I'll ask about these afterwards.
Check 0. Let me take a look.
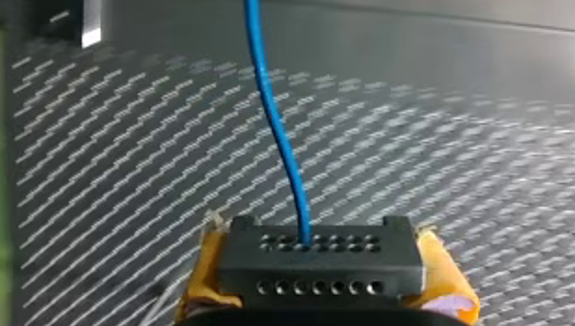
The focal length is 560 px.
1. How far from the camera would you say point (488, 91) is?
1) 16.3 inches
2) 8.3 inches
1)
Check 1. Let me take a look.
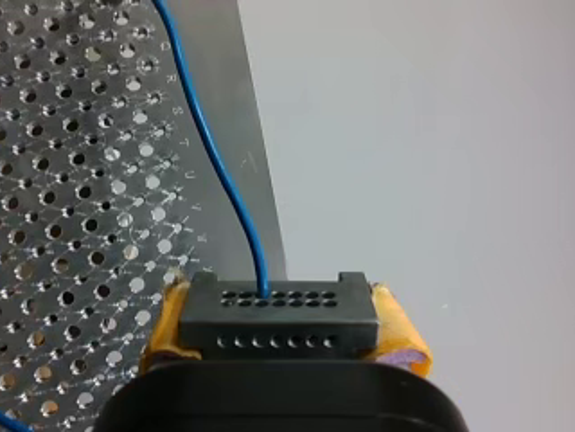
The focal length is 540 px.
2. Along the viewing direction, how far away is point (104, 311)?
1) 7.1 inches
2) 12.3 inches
2)
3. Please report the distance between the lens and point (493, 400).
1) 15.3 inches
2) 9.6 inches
1)
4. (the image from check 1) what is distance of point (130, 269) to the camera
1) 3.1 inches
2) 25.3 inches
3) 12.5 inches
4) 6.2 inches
3)
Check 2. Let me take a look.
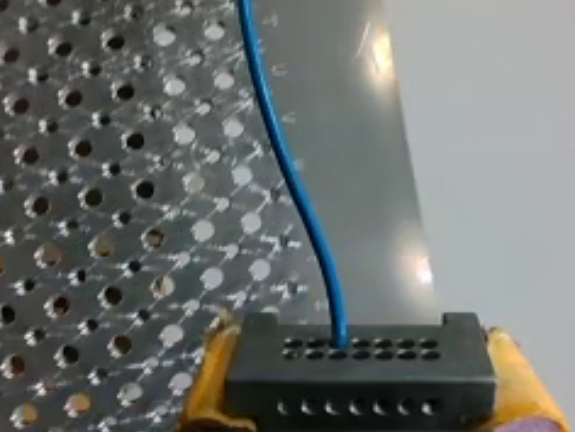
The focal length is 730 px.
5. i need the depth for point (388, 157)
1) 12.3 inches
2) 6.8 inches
1)
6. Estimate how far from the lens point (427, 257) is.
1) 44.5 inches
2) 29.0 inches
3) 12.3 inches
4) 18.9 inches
3)
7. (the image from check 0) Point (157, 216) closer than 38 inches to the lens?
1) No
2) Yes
2)
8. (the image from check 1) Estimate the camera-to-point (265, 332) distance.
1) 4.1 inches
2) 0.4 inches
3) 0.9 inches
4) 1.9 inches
1)
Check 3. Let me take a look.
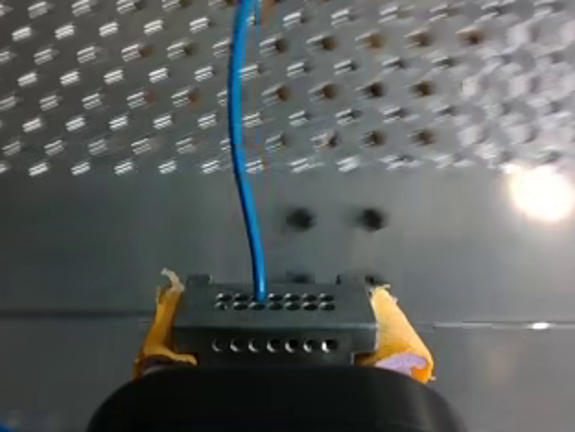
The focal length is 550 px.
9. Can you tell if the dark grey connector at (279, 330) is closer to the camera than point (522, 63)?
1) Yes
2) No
1)
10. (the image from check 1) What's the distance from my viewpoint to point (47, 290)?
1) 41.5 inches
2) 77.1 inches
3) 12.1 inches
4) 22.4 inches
3)
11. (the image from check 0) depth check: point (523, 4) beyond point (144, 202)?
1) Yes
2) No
2)
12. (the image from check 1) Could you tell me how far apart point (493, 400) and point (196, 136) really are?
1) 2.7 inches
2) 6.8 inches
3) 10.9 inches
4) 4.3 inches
3)
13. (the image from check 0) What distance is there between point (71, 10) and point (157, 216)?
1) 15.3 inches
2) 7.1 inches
2)
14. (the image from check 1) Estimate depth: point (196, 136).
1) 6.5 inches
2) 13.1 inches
2)
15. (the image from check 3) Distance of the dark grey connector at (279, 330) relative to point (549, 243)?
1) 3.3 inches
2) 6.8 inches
2)
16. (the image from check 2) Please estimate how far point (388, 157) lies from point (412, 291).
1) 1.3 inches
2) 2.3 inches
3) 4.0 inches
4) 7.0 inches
2)
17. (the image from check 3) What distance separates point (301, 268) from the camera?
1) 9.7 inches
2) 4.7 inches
1)
